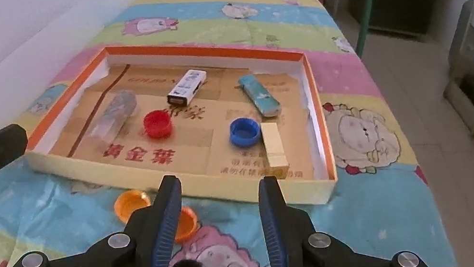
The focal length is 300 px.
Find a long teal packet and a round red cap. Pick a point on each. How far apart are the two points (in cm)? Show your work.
Long teal packet: pixel (260, 94), depth: about 34.5 cm
Round red cap: pixel (158, 125), depth: about 31.5 cm
Offset in the image plane: about 11.9 cm
Depth offset = 34.5 - 31.5 = 3.0 cm
Straight-line distance = sqrt(offset in the image plane^2 + depth offset^2) = sqrt(11.9^2 + 3.0^2) = 12.3 cm
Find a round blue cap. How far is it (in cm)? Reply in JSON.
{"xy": [244, 133], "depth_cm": 30.8}
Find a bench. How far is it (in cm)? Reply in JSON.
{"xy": [395, 239], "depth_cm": 20.5}
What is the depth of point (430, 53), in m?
1.723
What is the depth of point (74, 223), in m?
0.221
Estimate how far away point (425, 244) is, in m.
0.195
